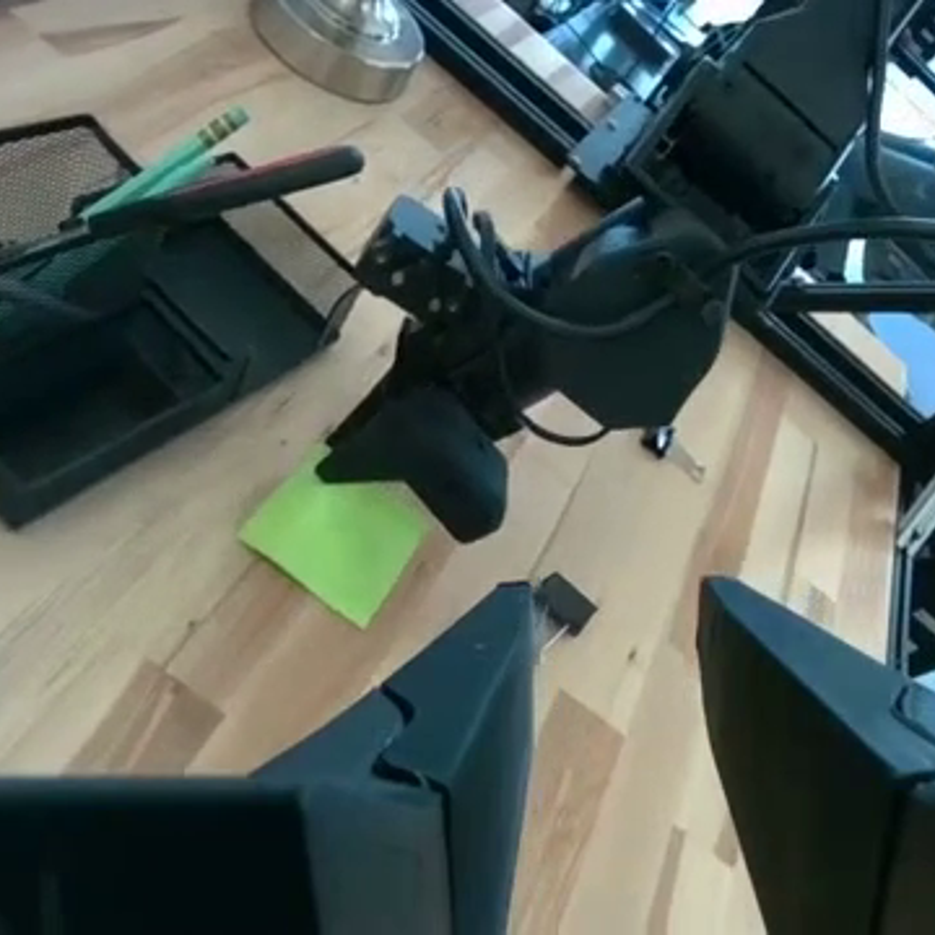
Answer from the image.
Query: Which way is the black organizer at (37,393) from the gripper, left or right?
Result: The black organizer at (37,393)? left.
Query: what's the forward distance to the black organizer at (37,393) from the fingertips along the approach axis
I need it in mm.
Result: The black organizer at (37,393) is 264 millimeters ahead.
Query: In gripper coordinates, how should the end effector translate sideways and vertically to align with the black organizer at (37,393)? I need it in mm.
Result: Move 236 millimeters to the left and 37 millimeters down.
